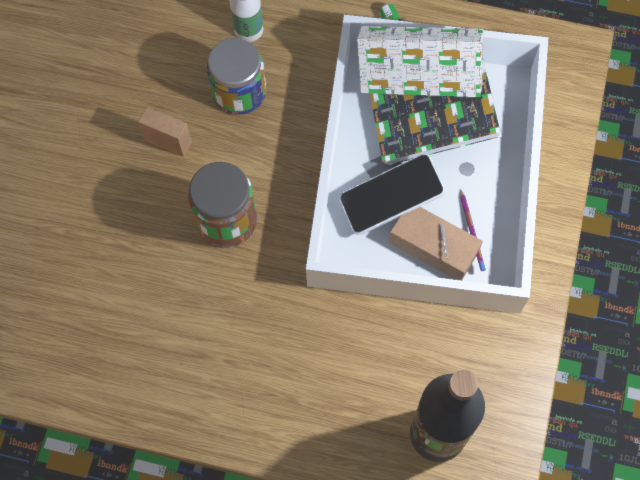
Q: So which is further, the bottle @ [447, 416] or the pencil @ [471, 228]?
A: the pencil
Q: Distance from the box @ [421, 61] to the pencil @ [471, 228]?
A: 0.25 m
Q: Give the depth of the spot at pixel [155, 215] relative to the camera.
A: 1.54 m
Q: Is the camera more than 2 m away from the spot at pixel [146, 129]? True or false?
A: false
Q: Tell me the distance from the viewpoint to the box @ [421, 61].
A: 1.49 m
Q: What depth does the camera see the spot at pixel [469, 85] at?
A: 1.50 m
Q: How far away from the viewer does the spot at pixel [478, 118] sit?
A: 1.52 m
